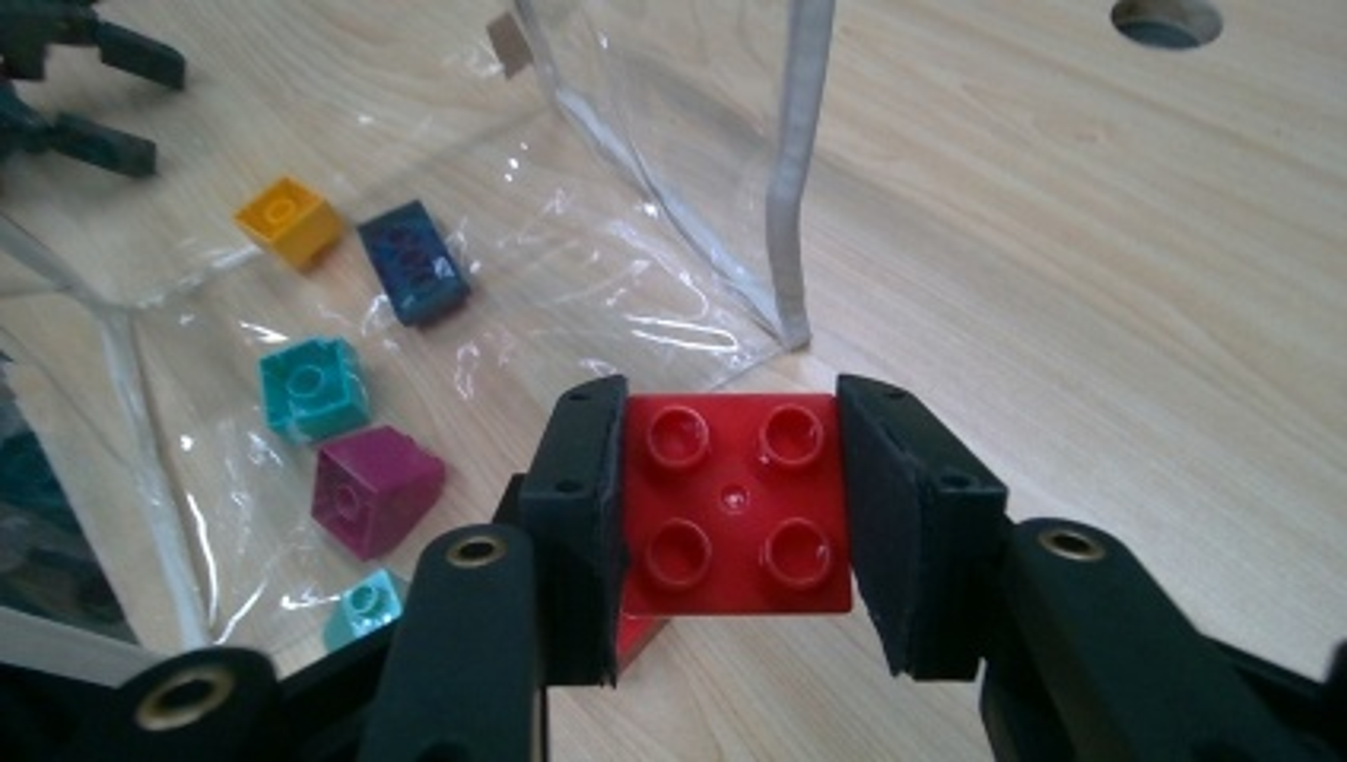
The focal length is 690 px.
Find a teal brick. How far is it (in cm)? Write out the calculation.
Location: (312, 388)
Edges: (264, 404), (359, 378)
Span in pixels = √((359 - 264)² + (404 - 378)²) = 98 px
True span ≈ 3.6 cm
Distance = focal length × true span / span in pixels = 690 × 3.6 / 98 = 25.3 cm
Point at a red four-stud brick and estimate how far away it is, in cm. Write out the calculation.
Location: (735, 509)
Edges: (738, 395), (738, 614)
Span in pixels = 614 - 395 = 219 px
True span ≈ 3.2 cm
Distance = focal length × true span / span in pixels = 690 × 3.2 / 219 = 10.1 cm
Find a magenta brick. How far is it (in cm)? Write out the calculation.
Location: (373, 487)
Edges: (328, 531), (410, 439)
Span in pixels = √((410 - 328)² + (531 - 439)²) = 123 px
True span ≈ 4.2 cm
Distance = focal length × true span / span in pixels = 690 × 4.2 / 123 = 23.6 cm
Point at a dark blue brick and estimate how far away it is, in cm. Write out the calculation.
Location: (414, 265)
Edges: (380, 282), (445, 249)
Span in pixels = √((445 - 380)² + (282 - 249)²) = 73 px
True span ≈ 3.1 cm
Distance = focal length × true span / span in pixels = 690 × 3.1 / 73 = 29.3 cm
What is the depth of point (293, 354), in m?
0.267
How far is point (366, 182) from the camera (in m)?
0.347
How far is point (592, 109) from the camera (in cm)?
34.5
